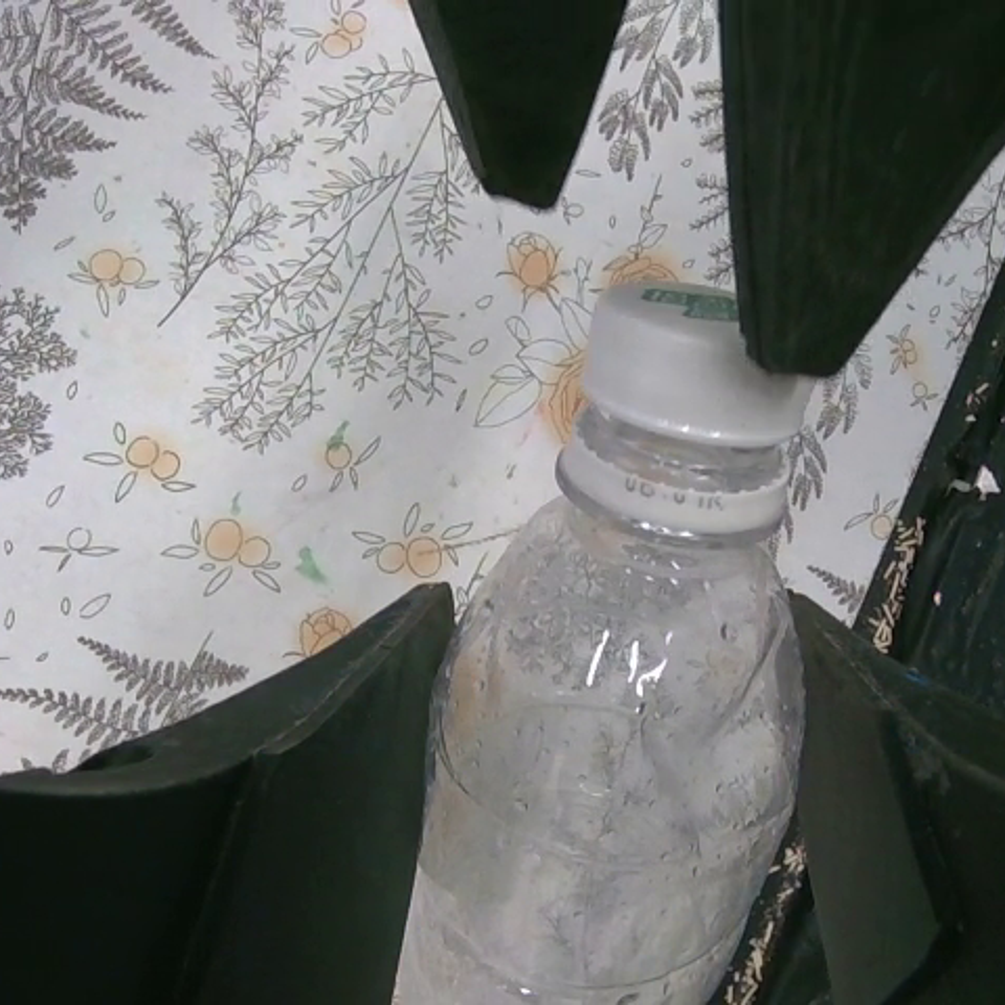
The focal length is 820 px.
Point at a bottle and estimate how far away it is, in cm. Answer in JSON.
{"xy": [618, 723], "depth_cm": 10.6}
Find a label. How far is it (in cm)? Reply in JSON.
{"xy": [702, 304], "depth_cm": 10.2}
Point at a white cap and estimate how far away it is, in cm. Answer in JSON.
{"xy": [668, 367], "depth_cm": 9.3}
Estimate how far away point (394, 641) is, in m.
0.115
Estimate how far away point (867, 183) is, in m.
0.071
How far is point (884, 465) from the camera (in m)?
0.289
